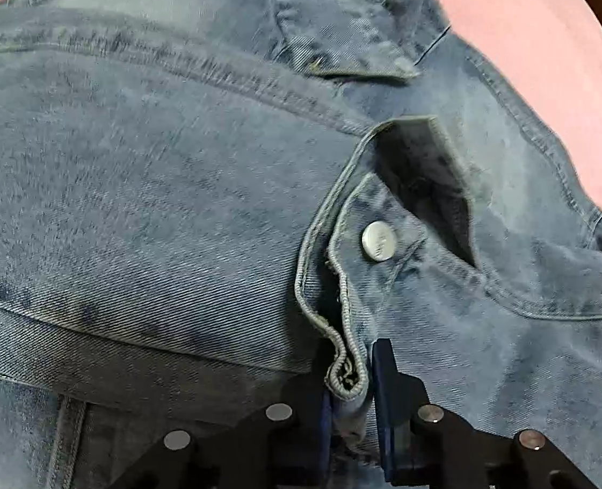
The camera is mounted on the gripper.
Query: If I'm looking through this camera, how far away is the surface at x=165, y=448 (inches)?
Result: The surface at x=165, y=448 sits about 2.5 inches away.
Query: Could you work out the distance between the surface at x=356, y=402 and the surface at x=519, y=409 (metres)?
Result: Looks like 0.118 metres.
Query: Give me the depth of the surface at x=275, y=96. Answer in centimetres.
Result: Close to 16.3 centimetres.
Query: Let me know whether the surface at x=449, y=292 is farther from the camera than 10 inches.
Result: No.
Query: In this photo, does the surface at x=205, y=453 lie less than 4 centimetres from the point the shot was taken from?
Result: No.
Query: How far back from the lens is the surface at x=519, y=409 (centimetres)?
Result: Around 13.6 centimetres.
